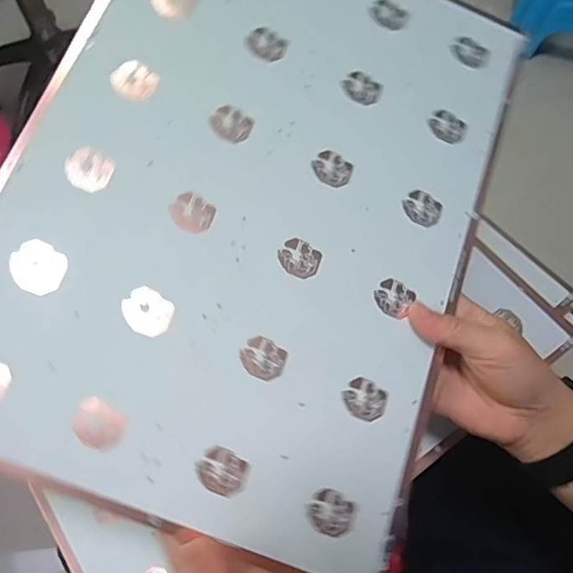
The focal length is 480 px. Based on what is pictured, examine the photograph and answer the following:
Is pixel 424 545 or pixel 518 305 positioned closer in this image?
pixel 518 305

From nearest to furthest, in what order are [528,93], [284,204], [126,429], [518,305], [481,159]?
[126,429], [284,204], [481,159], [518,305], [528,93]

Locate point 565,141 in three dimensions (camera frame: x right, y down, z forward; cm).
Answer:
(82.6, -42.7, 156.8)

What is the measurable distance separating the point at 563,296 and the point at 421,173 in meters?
0.194

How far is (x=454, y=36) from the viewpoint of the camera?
38.7 centimetres

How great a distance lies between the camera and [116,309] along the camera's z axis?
0.271m

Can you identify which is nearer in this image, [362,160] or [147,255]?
[147,255]

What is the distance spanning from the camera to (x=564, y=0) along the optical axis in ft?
3.866

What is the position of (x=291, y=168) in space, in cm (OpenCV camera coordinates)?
(0.1, -7.7, 32.7)

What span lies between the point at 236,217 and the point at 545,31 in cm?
126.4

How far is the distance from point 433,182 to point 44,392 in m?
0.285

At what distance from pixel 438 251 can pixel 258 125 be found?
0.148m

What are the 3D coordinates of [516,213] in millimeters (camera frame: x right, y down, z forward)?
(816, -252, 1845)

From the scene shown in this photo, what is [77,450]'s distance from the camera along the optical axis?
24.2 cm

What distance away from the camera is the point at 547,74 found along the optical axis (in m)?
1.366

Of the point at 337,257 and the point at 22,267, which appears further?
the point at 337,257

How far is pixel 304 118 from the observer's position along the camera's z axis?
1.105 ft

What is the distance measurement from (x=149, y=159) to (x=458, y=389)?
251mm

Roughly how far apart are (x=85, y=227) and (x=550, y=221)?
73.60 inches

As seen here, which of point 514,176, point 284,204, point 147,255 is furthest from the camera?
point 514,176

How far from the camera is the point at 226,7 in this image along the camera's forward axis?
0.349 meters

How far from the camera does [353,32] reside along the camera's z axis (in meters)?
0.364

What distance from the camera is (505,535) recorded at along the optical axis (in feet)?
1.479
